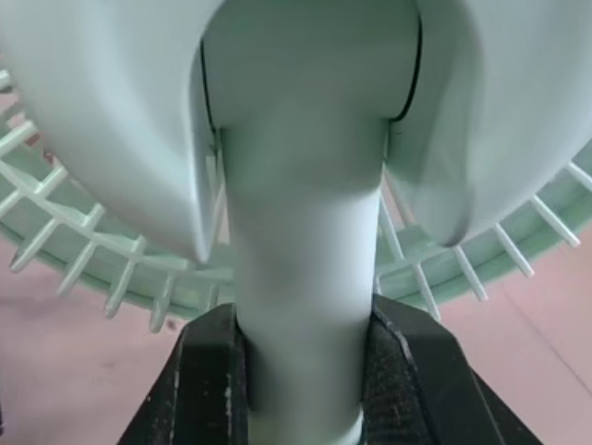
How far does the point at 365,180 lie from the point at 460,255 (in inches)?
1.57

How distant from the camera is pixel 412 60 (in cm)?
6.3

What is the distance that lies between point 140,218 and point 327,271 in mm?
25

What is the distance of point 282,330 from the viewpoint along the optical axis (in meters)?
0.08

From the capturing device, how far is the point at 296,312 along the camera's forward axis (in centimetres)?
7.7

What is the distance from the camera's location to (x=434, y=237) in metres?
0.07

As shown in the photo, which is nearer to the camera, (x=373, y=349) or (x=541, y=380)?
(x=373, y=349)

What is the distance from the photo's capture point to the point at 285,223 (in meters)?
0.07

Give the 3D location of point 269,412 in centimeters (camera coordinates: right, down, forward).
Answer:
(-0.4, 2.7, 8.7)

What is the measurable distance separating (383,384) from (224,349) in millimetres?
21

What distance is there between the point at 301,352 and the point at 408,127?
3.2cm

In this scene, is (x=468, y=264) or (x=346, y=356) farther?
(x=468, y=264)

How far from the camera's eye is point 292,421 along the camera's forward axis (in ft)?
0.29

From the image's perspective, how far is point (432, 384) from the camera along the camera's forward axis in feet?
0.22

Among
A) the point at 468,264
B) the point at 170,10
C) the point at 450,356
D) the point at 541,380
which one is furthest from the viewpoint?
the point at 541,380

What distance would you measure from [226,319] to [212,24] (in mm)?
39

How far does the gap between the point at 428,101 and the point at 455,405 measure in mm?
31

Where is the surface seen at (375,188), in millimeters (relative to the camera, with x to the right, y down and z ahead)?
(9, -4, 73)

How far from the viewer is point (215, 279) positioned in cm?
10.2

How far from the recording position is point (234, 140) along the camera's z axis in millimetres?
67

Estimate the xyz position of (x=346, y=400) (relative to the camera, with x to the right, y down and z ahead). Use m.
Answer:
(0.007, 0.025, 0.088)

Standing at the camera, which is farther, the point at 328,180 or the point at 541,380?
the point at 541,380

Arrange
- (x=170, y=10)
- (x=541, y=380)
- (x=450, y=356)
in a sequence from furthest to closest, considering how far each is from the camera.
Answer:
1. (x=541, y=380)
2. (x=450, y=356)
3. (x=170, y=10)
